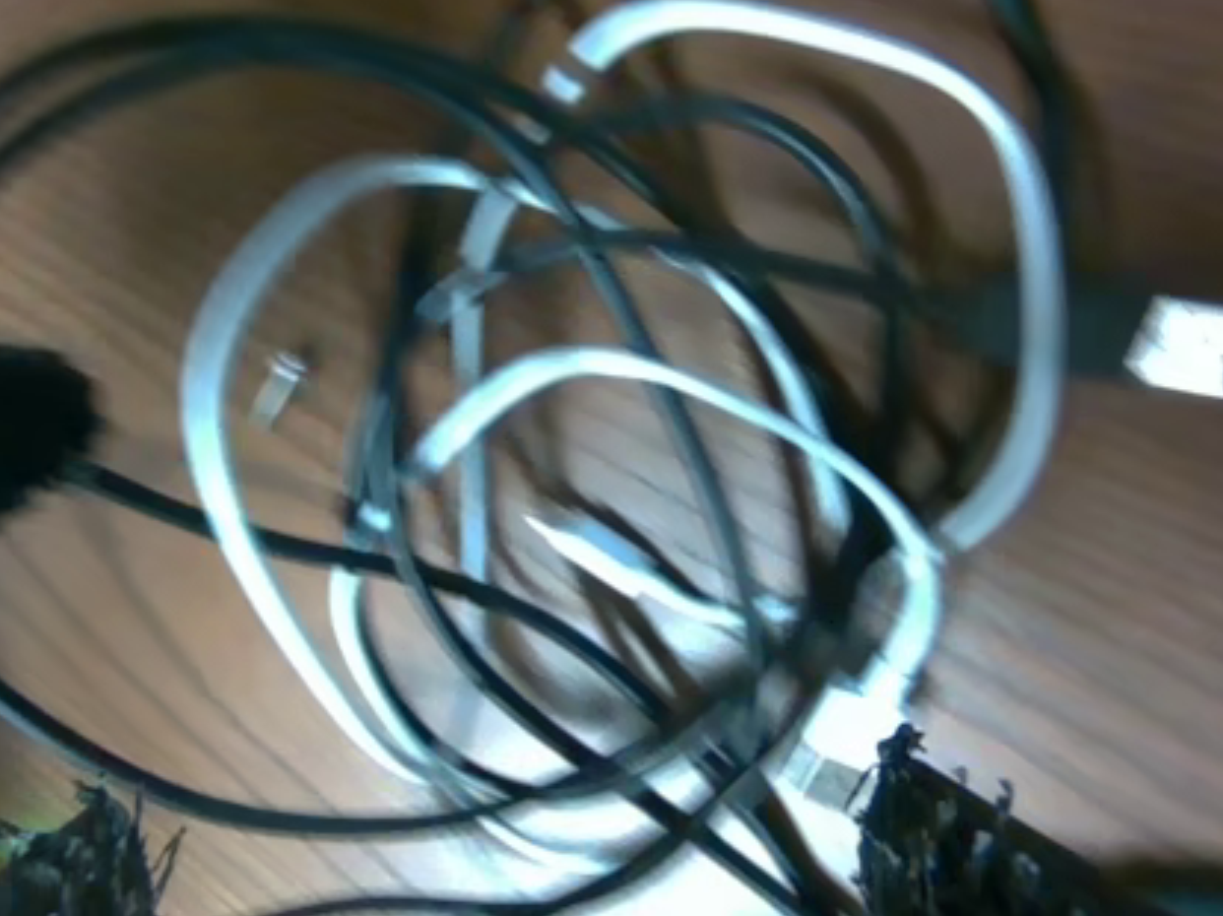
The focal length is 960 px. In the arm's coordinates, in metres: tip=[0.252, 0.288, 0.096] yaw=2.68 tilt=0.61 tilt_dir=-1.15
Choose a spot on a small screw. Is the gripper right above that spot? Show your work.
Small screw: pixel (290, 370)
Spot straight below the gripper: (733, 670)
Gap right in the image ≈ -0.105 m
Gap up in the image ≈ 0.061 m
Image right, in the arm's axes = (cos(yaw), sin(yaw)) = (cos(2.68), sin(2.68)) = (-0.895, 0.445)
Image up, in the arm's axes = (-sin(yaw), cos(yaw)) = (-0.445, -0.895)
Move = gap right * image right + gap up * image up = -0.105 * (-0.895, 0.445) + 0.061 * (-0.445, -0.895) = (0.067, -0.101) m
Target = tip + move = (0.252, 0.288) + (0.067, -0.101) = (0.319, 0.187) m
Length of the move = sqrt(0.067^2 + (-0.101)^2) = 0.121 m
Lined up (within 0.02 m)? 0.121 >= 0.02, so no
